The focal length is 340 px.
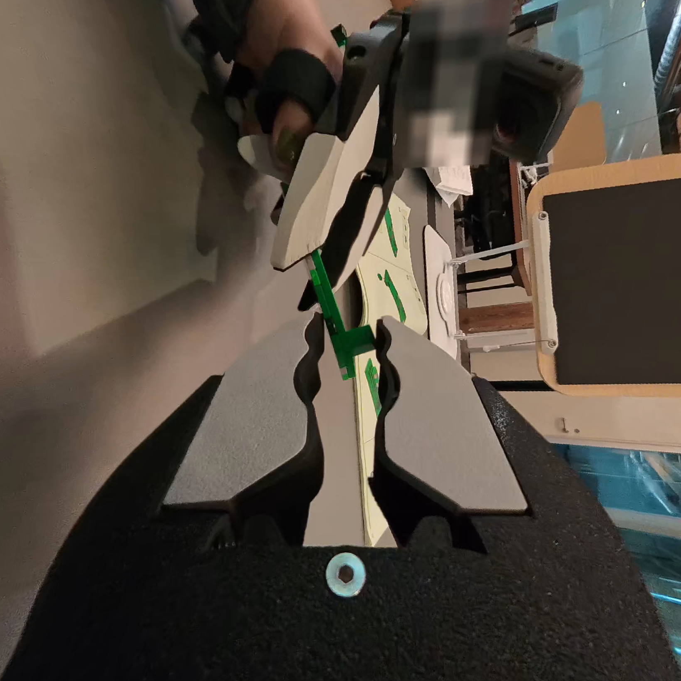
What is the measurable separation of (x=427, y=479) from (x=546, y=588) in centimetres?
2.4

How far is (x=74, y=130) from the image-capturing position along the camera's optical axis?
14.4 cm

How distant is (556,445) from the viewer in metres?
3.46

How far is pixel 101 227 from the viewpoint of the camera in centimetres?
15.0

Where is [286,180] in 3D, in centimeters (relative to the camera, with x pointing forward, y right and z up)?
(15.3, -2.4, 7.2)

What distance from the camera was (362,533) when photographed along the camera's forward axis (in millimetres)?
315

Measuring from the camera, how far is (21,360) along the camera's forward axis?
0.12 metres

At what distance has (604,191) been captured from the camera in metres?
0.48

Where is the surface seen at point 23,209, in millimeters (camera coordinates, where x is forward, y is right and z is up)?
(129, -118, 49)

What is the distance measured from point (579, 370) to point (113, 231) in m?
0.55

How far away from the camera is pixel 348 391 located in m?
0.31

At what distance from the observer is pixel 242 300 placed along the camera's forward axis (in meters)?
0.21

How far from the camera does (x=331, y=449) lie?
0.926ft

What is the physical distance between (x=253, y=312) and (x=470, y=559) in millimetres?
194

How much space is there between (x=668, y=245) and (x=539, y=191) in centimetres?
18.5

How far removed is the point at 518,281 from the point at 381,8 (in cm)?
177.6

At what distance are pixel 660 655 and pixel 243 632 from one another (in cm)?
5.6

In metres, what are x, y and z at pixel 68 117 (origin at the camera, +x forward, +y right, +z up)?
(0.143, -0.112, 0.092)
